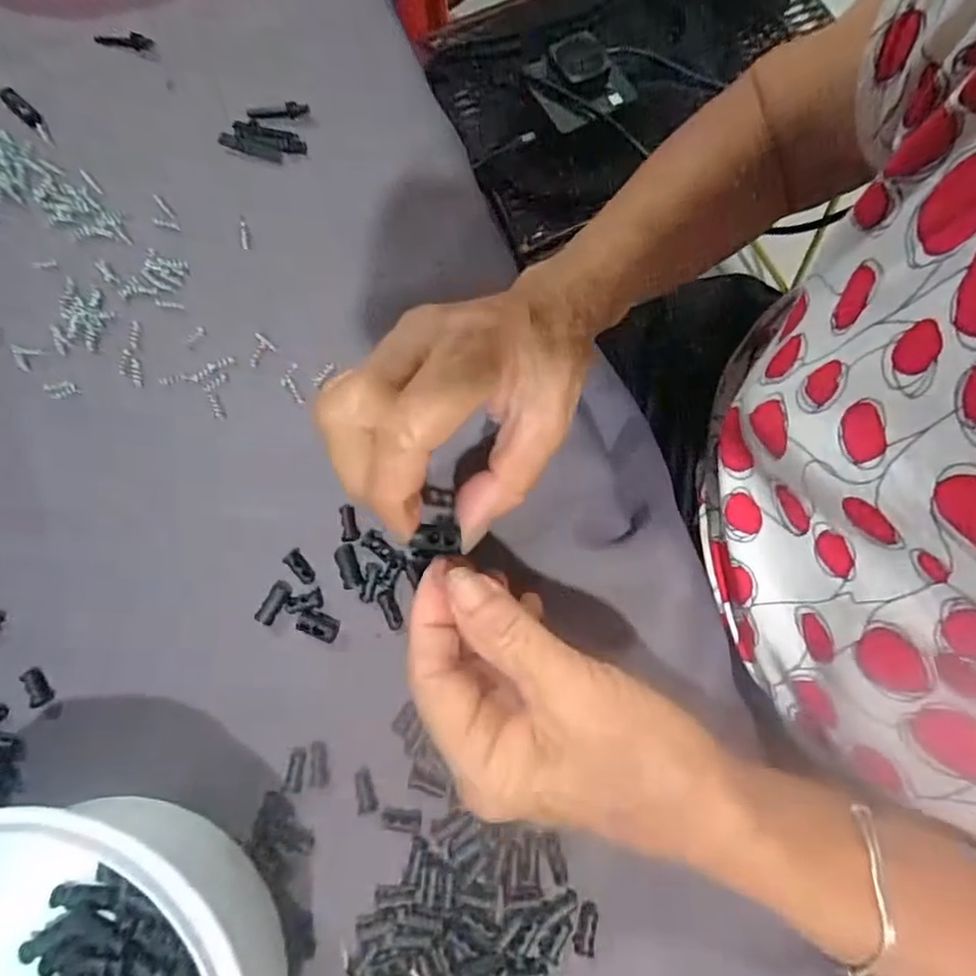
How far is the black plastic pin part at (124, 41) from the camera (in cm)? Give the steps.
Edges: (93, 36), (154, 47)
Actual size ≈ 3.6 cm
Apparent size = √((154 − 93)² + (47 − 36)²) = 62 px
Focal length ≈ 610 px
Distance from the camera = focal length × actual size ÷ apparent size = 610 × 3.6 ÷ 62 = 35.4 cm
